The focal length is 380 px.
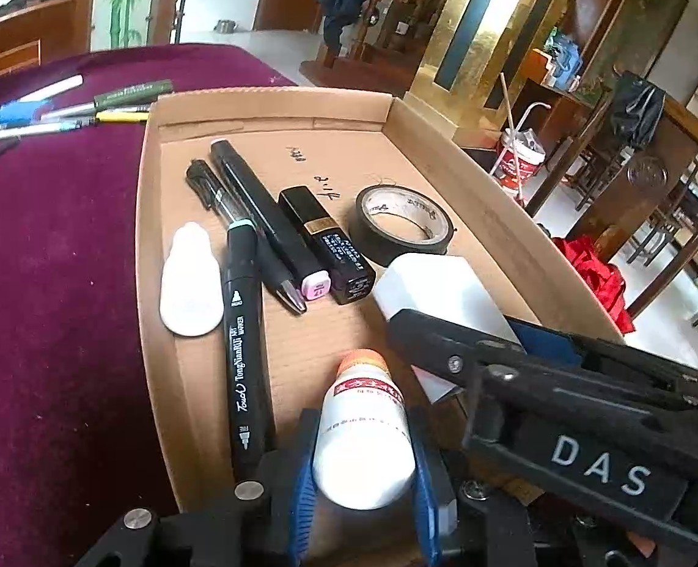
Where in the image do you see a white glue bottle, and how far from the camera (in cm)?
(363, 439), 9.1 cm

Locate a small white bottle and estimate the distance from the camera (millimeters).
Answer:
(189, 285), 138 millimeters

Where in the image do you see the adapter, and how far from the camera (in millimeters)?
(442, 285), 147 millimeters

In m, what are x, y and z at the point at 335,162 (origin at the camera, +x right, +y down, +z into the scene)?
(-0.010, -0.090, 0.269)

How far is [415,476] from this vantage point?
87 mm

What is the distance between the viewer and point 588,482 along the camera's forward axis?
5.1 cm

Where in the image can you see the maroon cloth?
(27, 299)

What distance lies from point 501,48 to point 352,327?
1949 mm

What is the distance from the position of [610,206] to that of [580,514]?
857 mm

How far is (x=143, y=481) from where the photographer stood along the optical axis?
10.7 centimetres

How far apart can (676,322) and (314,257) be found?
9.589 feet

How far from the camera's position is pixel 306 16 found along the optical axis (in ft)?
12.947

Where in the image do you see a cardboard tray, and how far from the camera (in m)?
(497,226), 0.231 m

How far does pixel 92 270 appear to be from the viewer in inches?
6.40

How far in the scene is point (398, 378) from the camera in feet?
0.512

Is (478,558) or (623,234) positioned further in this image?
(623,234)

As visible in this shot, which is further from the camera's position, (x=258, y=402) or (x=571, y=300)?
(x=571, y=300)

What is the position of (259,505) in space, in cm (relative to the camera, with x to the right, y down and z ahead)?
(-2.0, 4.7, 7.0)

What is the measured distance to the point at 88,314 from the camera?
0.146 m

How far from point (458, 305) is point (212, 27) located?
4.797 meters

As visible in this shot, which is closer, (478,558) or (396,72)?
(478,558)

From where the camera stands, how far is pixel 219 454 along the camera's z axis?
0.119 metres
